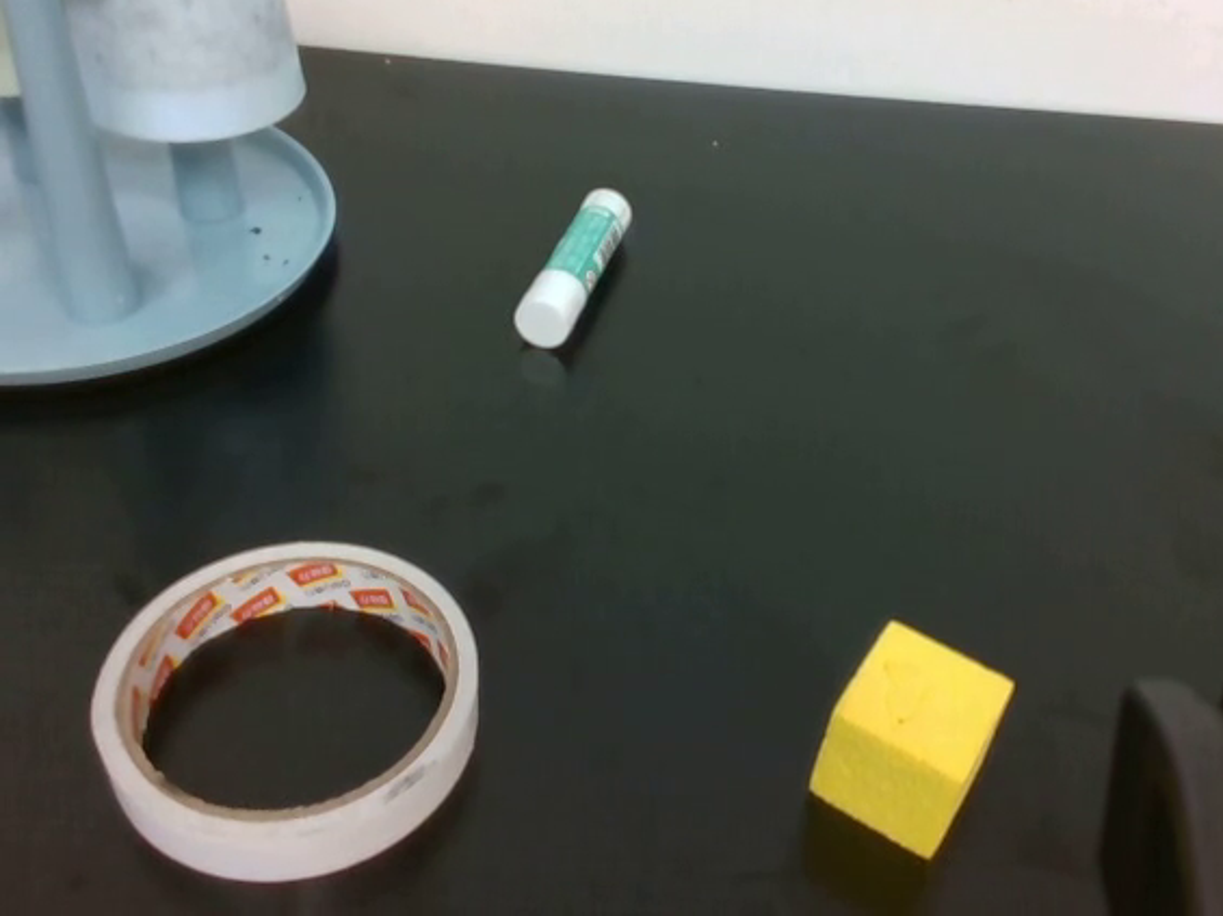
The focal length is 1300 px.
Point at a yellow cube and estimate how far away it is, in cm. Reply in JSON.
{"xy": [910, 737], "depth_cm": 31.7}
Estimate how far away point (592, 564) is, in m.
0.400
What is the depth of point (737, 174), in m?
0.580
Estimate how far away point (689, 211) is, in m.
0.553
